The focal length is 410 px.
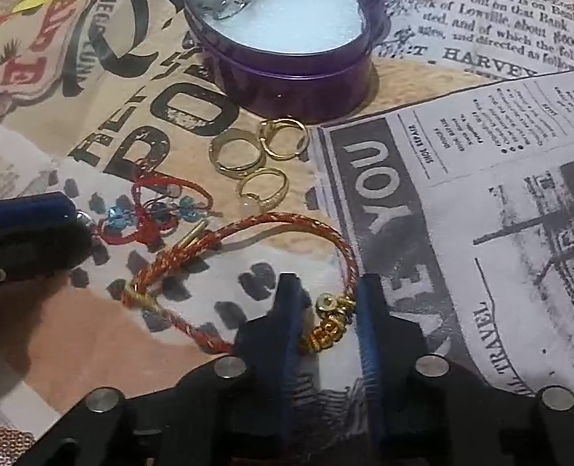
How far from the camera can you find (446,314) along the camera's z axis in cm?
11.4

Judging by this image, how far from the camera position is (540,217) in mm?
124

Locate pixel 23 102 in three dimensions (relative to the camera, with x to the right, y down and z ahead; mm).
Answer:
(-179, -81, 226)

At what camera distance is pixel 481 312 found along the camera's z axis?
0.368ft

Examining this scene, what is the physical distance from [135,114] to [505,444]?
0.595 feet

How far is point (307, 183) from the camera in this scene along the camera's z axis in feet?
0.492

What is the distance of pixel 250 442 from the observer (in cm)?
7.0

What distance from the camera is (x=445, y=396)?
0.231 feet

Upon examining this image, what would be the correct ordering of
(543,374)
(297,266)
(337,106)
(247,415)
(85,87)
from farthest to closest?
1. (85,87)
2. (337,106)
3. (297,266)
4. (543,374)
5. (247,415)

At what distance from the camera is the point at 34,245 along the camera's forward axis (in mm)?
121

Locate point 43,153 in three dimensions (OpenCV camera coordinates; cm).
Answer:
(-12.6, -3.7, 18.3)

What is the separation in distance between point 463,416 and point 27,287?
141mm

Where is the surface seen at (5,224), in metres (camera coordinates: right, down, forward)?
(-0.096, 0.000, 0.117)

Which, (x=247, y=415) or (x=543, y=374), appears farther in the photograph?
(x=543, y=374)

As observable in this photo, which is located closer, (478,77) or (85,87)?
(478,77)

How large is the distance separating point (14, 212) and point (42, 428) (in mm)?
72

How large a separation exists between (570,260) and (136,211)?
0.508 feet

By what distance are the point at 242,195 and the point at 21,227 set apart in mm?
81

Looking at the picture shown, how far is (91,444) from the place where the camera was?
6.1 centimetres

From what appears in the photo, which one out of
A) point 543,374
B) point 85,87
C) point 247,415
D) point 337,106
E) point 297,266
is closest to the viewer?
point 247,415

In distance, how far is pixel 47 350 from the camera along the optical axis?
0.112 meters

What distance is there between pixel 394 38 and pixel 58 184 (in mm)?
175

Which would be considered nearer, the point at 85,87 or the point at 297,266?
the point at 297,266
